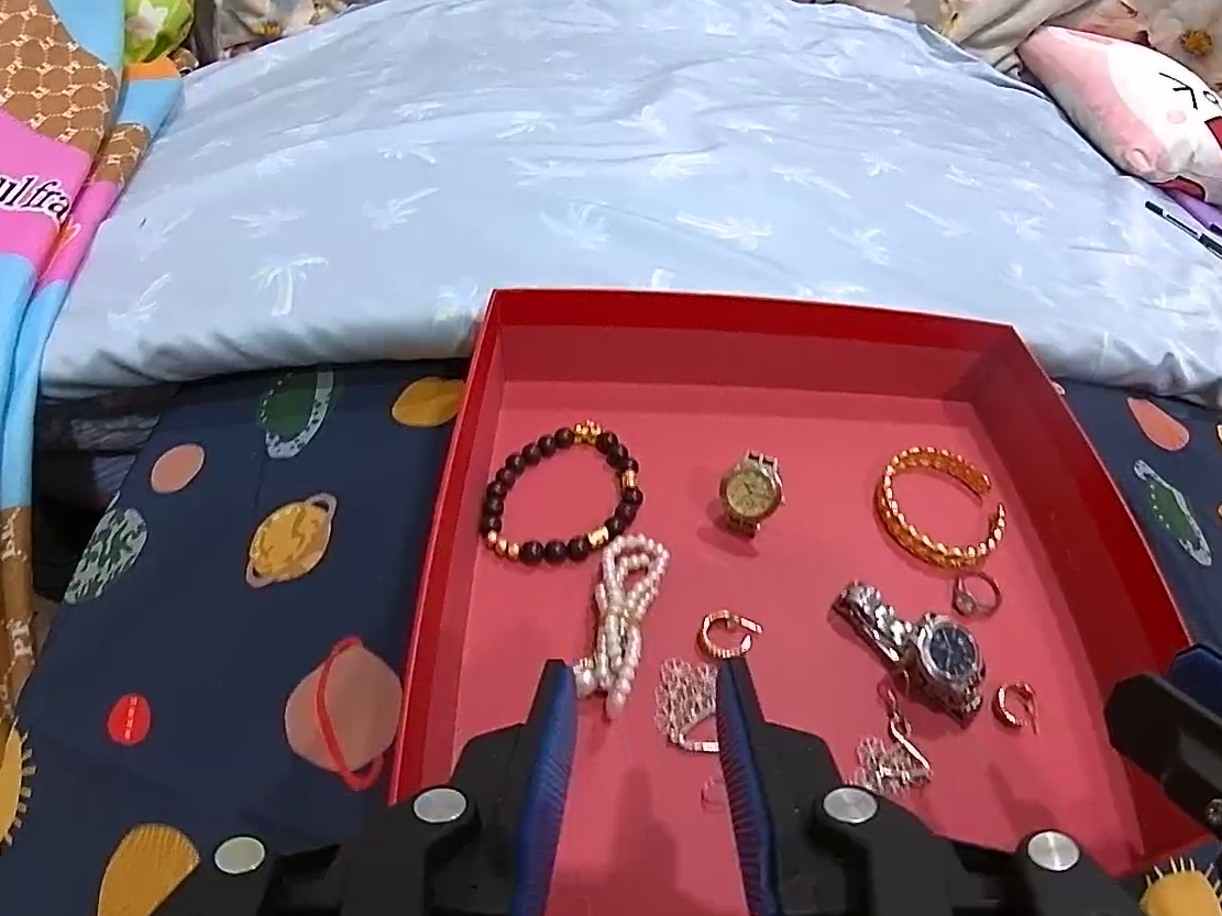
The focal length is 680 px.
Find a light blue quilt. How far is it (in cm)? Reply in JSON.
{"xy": [645, 159], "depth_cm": 39.0}
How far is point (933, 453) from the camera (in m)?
0.27
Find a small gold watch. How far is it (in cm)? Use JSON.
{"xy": [750, 489], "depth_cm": 23.6}
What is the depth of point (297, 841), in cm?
16.1
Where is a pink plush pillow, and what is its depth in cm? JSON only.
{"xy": [1160, 117], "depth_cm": 58.9}
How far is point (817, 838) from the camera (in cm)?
7.5
